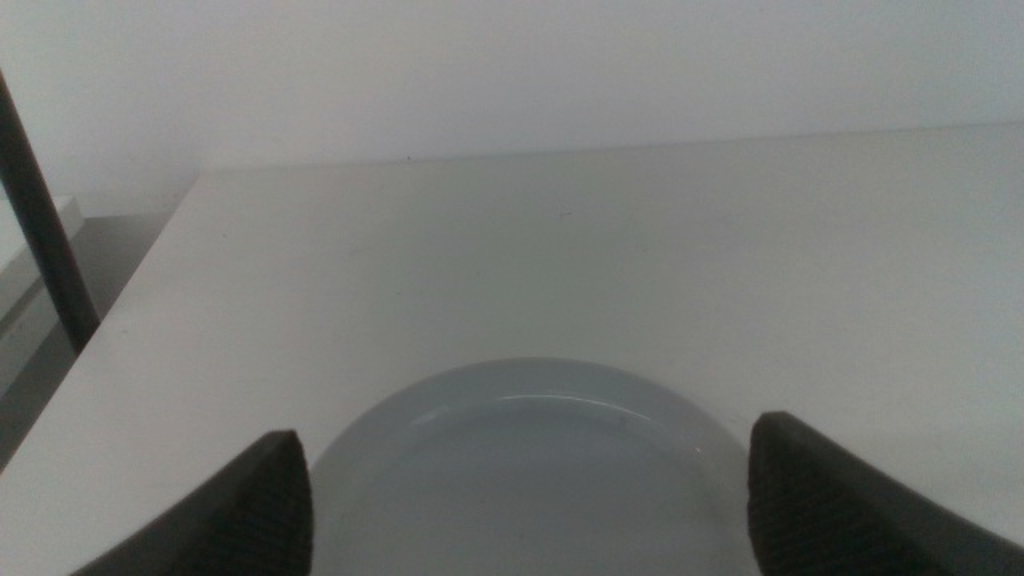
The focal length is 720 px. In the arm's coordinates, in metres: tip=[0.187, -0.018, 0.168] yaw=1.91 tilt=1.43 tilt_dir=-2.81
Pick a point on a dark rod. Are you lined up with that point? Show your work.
Dark rod: pixel (40, 226)
Where the gripper would land if lowered vertically: below the image
Offset right in the image ≈ -0.261 m
Offset up in the image ≈ 0.280 m
Image right, in the arm's axes = (cos(yaw), sin(yaw)) = (cos(1.91), sin(1.91)) = (-0.333, 0.943)
Image up, in the arm's axes = (-sin(yaw), cos(yaw)) = (-0.943, -0.333)
Move = offset right × image right + offset up × image up = -0.261 × (-0.333, 0.943) + 0.280 × (-0.943, -0.333) = (-0.177, -0.339) m
Target = tip + move = (0.187, -0.018) + (-0.177, -0.339) = (0.010, -0.357) m
Distance to move = √((-0.177)² + (-0.339)²) = 0.382 m
Lined up (within 0.02 m)? 0.382 ≥ 0.02, so no
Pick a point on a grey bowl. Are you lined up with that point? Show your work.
Grey bowl: pixel (528, 456)
Where the gripper would land if lowered vertically: below the image
Offset right in the image ≈ 0.002 m
Offset up in the image ≈ 0.151 m
Image right, in the arm's axes = (cos(yaw), sin(yaw)) = (cos(1.91), sin(1.91)) = (-0.333, 0.943)
Image up, in the arm's axes = (-sin(yaw), cos(yaw)) = (-0.943, -0.333)
Move = offset right × image right + offset up × image up = 0.002 × (-0.333, 0.943) + 0.151 × (-0.943, -0.333) = (-0.143, -0.048) m
Target = tip + move = (0.187, -0.018) + (-0.143, -0.048) = (0.044, -0.066) m
Distance to move = √((-0.143)² + (-0.048)²) = 0.151 m
Lined up (within 0.02 m)? 0.151 ≥ 0.02, so no
